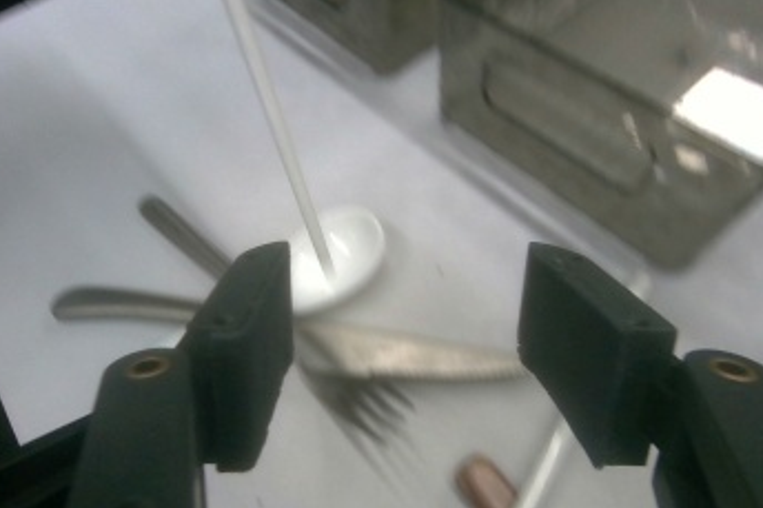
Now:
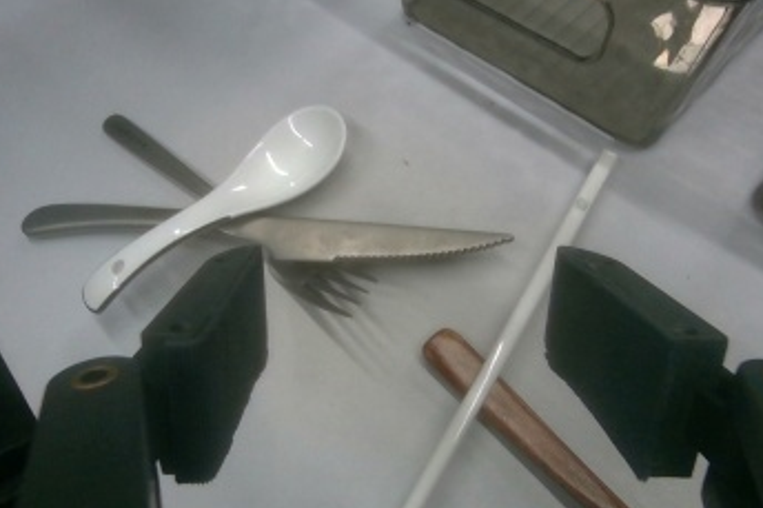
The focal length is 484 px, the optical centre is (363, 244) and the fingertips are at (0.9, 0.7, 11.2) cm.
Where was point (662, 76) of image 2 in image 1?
[698, 211]
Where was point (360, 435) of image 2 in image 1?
out of view
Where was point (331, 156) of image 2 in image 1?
[367, 263]
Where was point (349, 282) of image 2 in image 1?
[384, 401]
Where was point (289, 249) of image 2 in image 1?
[323, 358]
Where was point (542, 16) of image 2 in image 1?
[575, 129]
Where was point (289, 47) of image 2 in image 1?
[326, 140]
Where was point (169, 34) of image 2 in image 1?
[209, 116]
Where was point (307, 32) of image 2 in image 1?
[344, 125]
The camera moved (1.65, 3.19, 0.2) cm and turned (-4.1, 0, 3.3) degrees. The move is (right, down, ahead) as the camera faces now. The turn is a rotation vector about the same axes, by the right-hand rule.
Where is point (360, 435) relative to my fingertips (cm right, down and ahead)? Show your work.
Same point in image 1: out of view, so can't triangulate
Estimated depth ~ 17.8 cm
Right of the camera = (x - centre x) * depth / focal length = (360 - 363) * 17.8 / 484 = -0.1 cm
Down from the camera = (y - centre y) * depth / focal length = (435 - 244) * 17.8 / 484 = 7.0 cm
From the fingertips = (right, down, depth) - fingertips = (-0.1, 7.0, 17.8) - (0.9, 0.7, 11.2) = (-1.0, 6.3, 6.6) cm
Between the fingers? no
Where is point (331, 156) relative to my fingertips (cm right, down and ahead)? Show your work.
Same point in image 1: (367, 263)
Lens distortion: small
Without the rotation = (367, 263) rotated by (4.1, 0, -3.3) degrees = (367, 228)
Parallax in y = 228 - 156 = 72 px
Pixels from centre = 228 - 244 = -16 px
Depth = (focal length * move down - pixels from centre * move ahead) / parallax = (484 * 3.19 - (-16) * 0.2) / 72 = (1543.96 - (-3.2)) / 72 = 1547.16 / 72 = 21.5 cm
Right of the camera = (x - centre x) * depth / focal length = (331 - 363) * 21.5 / 484 = -1.4 cm
Down from the camera = (y - centre y) * depth / focal length = (156 - 244) * 21.5 / 484 = -3.9 cm
From the fingertips = (right, down, depth) - fingertips = (-1.4, -3.9, 21.5) - (0.9, 0.7, 11.2) = (-2.3, -4.6, 10.3) cm
Between the fingers? no
